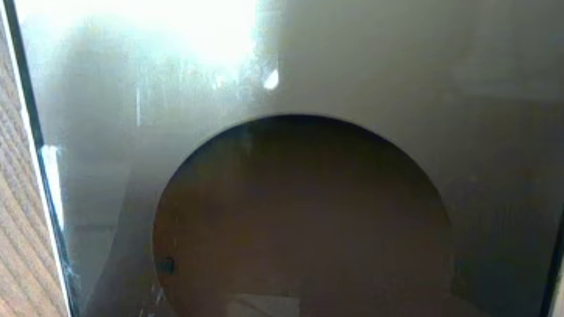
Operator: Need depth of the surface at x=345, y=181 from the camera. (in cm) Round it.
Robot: 8 cm.
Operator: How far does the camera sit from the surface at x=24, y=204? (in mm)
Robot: 215 mm.
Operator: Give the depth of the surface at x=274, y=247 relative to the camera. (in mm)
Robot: 79 mm.
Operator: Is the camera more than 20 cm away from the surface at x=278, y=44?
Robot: Nope.
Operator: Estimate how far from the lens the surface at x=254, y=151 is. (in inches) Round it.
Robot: 3 in.
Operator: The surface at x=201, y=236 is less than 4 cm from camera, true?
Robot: Nope.
